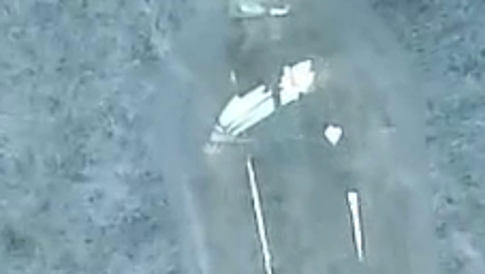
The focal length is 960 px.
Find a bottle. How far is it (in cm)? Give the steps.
Location: (293, 272)
Edges: (185, 258), (430, 210)
Apparent size = sqrt((430 - 185)**2 + (258 - 210)**2) = 250 px
Actual size ~ 4.7 cm
Distance = focal length * actual size / apparent size = 960 * 4.7 / 250 = 18.0 cm
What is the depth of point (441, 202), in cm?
17.7
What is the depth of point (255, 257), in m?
0.184
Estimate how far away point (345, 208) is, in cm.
17.8
